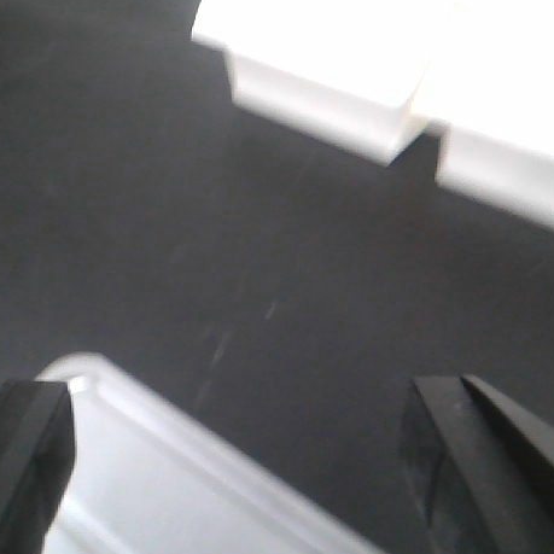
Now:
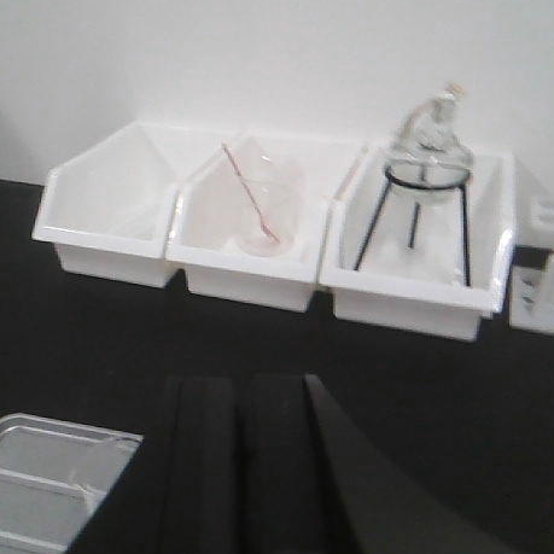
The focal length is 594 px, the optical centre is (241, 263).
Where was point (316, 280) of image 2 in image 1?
out of view
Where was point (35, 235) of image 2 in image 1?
[195, 33]
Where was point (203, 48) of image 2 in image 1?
out of view
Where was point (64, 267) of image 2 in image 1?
[236, 98]
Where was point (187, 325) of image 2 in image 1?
[424, 249]
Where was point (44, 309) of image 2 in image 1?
[188, 162]
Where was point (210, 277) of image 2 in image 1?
[491, 166]
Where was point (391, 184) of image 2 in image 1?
out of view
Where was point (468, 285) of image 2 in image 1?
out of view
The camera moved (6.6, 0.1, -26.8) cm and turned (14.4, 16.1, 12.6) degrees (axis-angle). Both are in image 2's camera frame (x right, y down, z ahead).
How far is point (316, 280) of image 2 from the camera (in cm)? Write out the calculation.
In image 1: out of view, so can't triangulate
Depth: about 56.4 cm
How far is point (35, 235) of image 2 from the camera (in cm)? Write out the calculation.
In image 1: (195, 33)
Lens distortion: small
With the camera's turn undone = (195, 33) rotated by (-14.4, -16.1, -12.6) degrees = (-7, 216)
Shift in x = -7 - 35 = -42 px
Pixels from centre = -7 - 241 = -248 px
Depth = (focal length * move right - pixels from centre * move ahead) / shift = (594 * 6.6 - (-248) * (-26.8)) / (-42) = (3920.4 - 6646.4) / (-42) = -2726 / (-42) = 64.9 cm
